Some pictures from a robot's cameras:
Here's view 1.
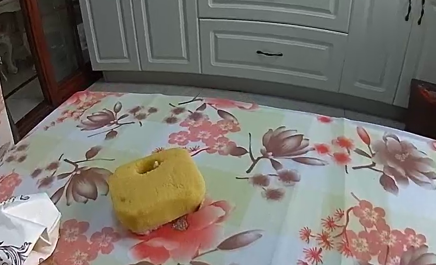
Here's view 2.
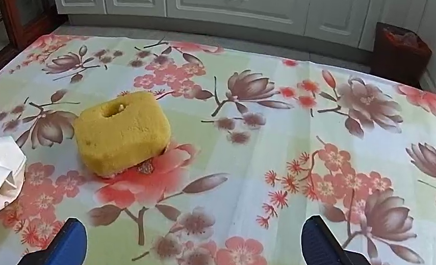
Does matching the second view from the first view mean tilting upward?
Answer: no
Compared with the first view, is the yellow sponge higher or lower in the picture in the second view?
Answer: higher
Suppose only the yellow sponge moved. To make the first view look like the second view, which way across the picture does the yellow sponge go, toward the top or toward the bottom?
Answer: toward the top
